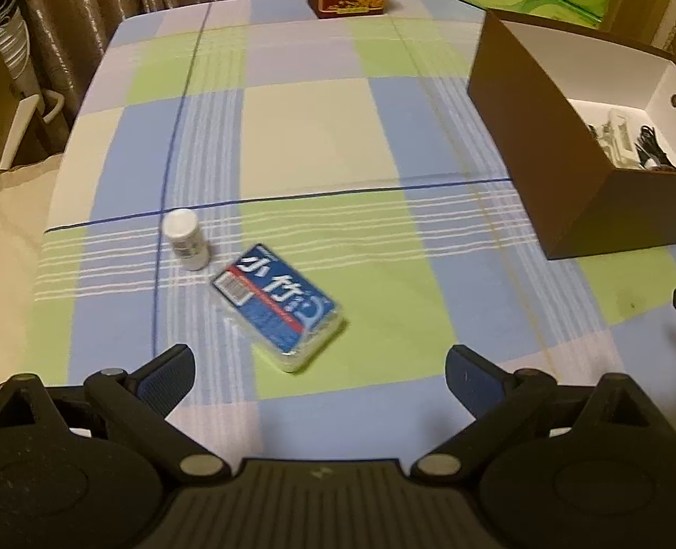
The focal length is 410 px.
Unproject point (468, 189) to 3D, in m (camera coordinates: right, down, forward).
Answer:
(0.122, -0.078, 0.360)

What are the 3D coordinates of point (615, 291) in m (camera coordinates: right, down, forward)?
(0.254, 0.019, 0.310)

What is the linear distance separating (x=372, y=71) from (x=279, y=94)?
0.12 meters

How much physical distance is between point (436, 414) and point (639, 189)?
0.23 metres

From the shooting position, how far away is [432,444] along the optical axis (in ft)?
0.81

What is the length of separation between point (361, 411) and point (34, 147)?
1294 mm

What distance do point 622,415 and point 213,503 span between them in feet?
0.29

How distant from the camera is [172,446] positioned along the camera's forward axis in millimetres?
66

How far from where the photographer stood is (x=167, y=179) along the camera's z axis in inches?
13.66

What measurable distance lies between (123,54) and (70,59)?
3.733 feet

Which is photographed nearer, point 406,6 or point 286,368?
point 286,368

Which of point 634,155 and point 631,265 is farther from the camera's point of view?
point 634,155

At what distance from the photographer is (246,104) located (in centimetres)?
40.3

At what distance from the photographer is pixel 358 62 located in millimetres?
452

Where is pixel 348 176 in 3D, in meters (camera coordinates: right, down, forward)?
(0.010, -0.088, 0.359)

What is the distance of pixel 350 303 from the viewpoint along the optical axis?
0.30 metres

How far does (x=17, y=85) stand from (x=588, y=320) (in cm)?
158.3

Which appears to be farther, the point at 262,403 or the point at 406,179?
the point at 406,179

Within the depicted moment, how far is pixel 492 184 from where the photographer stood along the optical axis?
0.37 meters

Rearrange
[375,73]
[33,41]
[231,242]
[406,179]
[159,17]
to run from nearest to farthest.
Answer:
[231,242], [406,179], [375,73], [159,17], [33,41]

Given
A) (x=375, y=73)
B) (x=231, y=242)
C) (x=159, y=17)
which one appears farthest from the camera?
(x=159, y=17)

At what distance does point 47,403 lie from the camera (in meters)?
0.07

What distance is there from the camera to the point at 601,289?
12.22 inches
